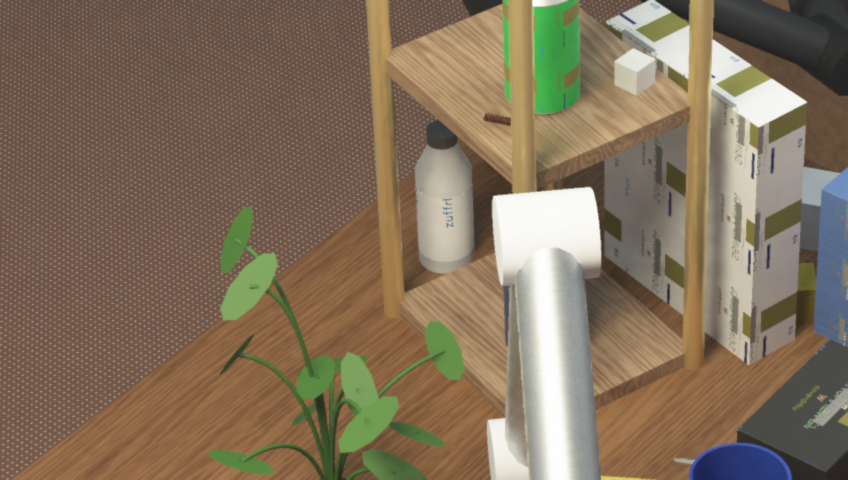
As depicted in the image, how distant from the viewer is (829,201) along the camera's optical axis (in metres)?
2.792

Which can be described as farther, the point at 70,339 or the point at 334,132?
the point at 334,132

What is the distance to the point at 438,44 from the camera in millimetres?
2762

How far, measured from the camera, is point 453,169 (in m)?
2.916

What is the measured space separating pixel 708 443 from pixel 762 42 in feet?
1.384

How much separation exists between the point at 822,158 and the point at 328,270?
716 millimetres

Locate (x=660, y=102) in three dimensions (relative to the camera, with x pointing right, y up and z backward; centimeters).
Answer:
(20.6, 12.0, -268.1)

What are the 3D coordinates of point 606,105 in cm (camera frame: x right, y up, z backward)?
(15.9, 11.7, -268.1)

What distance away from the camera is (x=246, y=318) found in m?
2.944

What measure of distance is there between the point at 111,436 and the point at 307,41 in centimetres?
200.0

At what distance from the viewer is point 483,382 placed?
283.3 centimetres

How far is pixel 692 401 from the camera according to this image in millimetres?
2829

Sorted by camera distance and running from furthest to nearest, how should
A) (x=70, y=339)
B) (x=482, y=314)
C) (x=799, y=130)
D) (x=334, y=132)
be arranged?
(x=334, y=132)
(x=70, y=339)
(x=482, y=314)
(x=799, y=130)

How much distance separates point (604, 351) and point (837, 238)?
0.241 meters

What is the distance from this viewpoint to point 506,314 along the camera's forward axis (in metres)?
2.836

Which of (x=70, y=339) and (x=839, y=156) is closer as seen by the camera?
(x=839, y=156)

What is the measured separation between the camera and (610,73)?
2.718m
